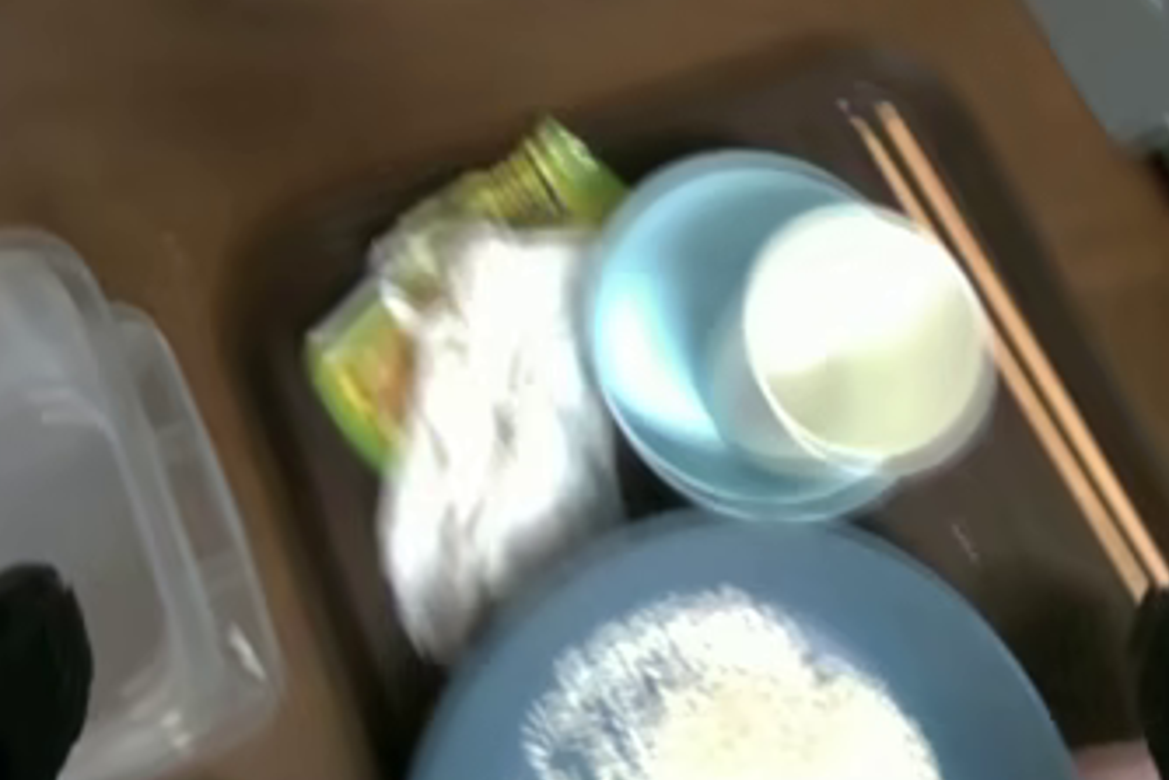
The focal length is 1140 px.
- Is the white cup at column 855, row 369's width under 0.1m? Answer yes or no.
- Yes
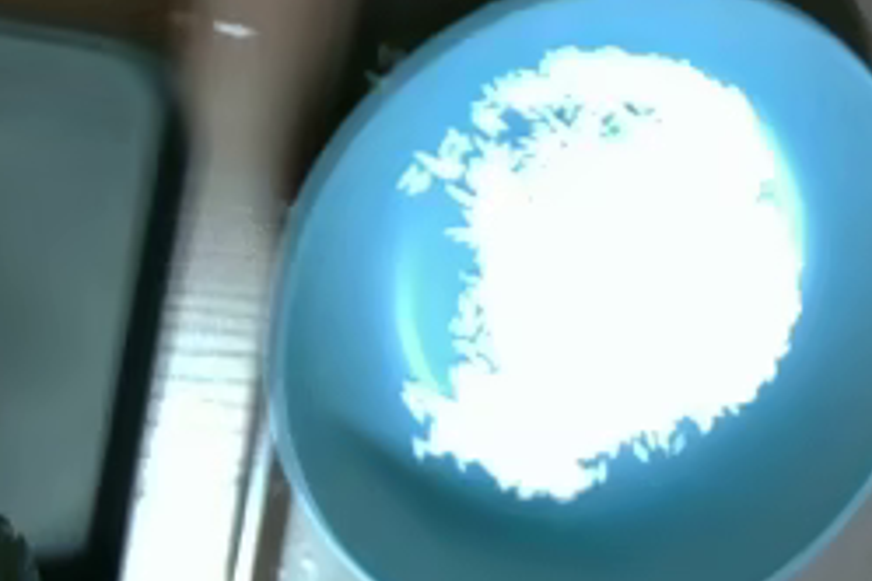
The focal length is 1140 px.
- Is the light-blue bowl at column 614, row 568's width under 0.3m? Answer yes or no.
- Yes
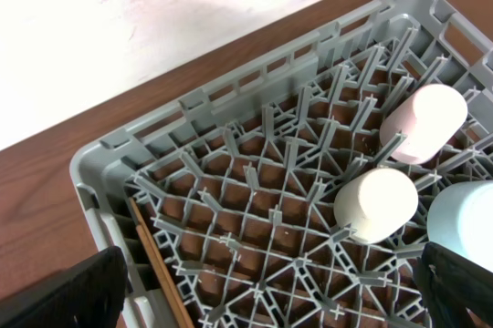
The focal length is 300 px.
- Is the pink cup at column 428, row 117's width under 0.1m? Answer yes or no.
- Yes
